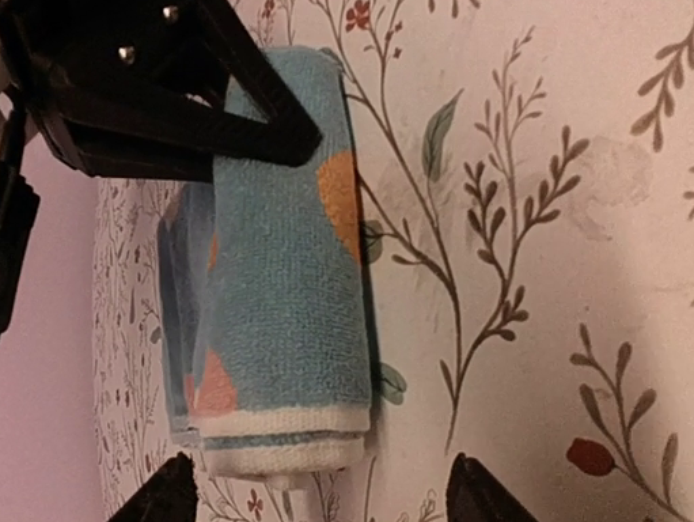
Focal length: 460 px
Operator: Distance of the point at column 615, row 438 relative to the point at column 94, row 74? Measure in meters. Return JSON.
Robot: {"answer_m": 0.161}
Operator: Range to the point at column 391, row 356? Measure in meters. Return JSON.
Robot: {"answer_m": 0.134}
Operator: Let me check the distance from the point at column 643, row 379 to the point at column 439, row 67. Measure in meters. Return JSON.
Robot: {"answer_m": 0.101}
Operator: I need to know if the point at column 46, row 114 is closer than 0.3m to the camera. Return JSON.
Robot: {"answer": true}
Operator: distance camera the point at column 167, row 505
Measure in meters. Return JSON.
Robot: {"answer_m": 0.075}
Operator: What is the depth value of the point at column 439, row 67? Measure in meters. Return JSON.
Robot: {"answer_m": 0.129}
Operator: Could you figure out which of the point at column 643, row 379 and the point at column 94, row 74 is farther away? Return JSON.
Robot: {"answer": "point at column 94, row 74"}
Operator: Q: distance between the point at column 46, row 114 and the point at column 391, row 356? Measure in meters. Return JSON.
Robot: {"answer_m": 0.140}
